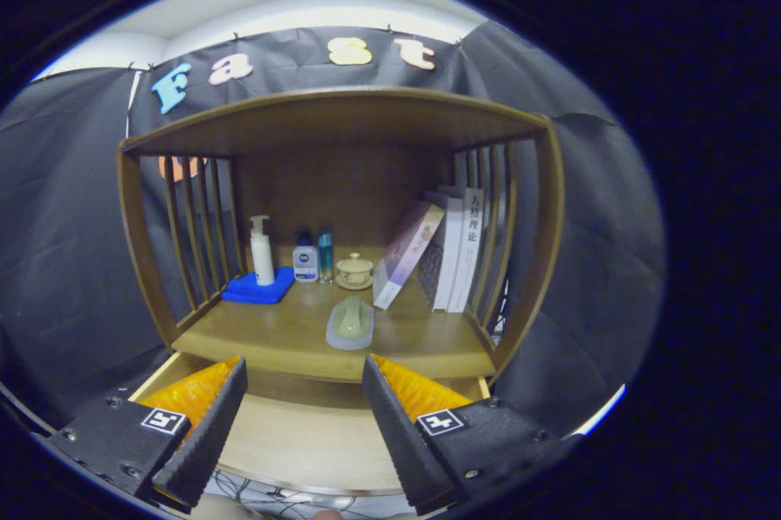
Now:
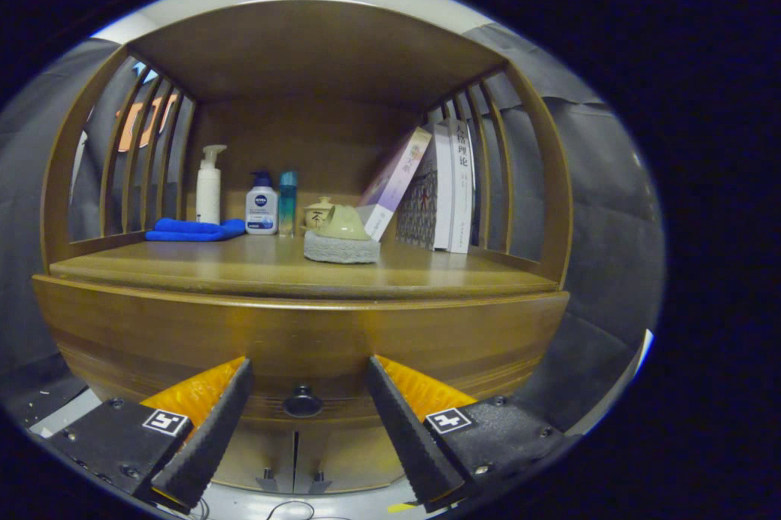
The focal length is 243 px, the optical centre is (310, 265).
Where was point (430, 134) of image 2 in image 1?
[443, 212]
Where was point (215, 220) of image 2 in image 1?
[270, 279]
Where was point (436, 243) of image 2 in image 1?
[436, 306]
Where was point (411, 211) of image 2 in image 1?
[425, 269]
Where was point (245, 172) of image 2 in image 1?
[289, 230]
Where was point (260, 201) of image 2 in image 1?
[303, 258]
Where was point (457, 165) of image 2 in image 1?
[465, 241]
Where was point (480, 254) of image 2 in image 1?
[468, 318]
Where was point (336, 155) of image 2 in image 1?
[365, 211]
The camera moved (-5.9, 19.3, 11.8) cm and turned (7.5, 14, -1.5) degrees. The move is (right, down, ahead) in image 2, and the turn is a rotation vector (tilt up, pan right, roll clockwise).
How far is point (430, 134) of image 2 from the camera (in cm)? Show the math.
Same point in image 1: (443, 212)
Lens distortion: too large to triangulate
Depth ≈ 29.8 cm
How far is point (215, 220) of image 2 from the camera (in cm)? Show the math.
Same point in image 1: (270, 279)
Lens distortion: too large to triangulate
Depth ≈ 40.8 cm
